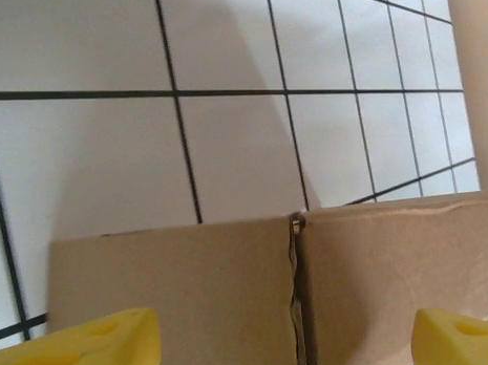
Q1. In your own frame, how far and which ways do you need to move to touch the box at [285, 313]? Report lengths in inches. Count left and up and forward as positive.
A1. +0.0, +0.5, -0.4

